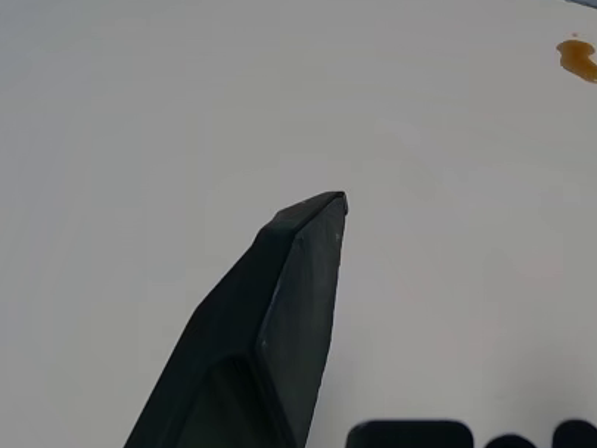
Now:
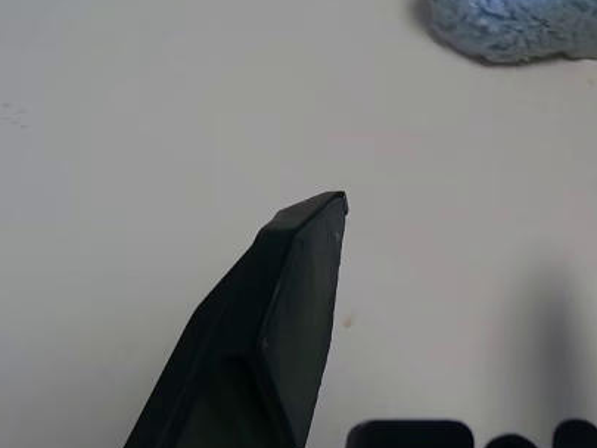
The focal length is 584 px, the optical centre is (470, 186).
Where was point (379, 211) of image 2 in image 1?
[579, 368]
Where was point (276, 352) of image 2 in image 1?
on the gripper
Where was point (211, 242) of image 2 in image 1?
[441, 383]
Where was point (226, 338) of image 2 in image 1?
on the gripper
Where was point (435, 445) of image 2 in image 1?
on the gripper
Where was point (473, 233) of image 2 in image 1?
out of view
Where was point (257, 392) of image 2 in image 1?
on the gripper
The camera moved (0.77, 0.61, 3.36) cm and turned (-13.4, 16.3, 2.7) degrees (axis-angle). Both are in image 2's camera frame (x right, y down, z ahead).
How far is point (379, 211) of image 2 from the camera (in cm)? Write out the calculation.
Match in image 1: (579, 368)
Lens distortion: small
With the camera's turn undone = (579, 368) rotated by (13.4, -16.3, -2.7) degrees = (415, 223)
Shift in x = 415 − 379 = 36 px
Pixels from centre = 415 − 470 = -55 px
Depth = (focal length × move right − pixels from centre × move ahead) / shift = (584 × 0.77 − (-55) × 3.36) / 36 = (449.68 − (-184.8)) / 36 = 634.48 / 36 = 17.6 cm
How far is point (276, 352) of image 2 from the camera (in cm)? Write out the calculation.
Match in image 1: it moves with the camera, so can't triangulate
Depth ≈ 8.2 cm
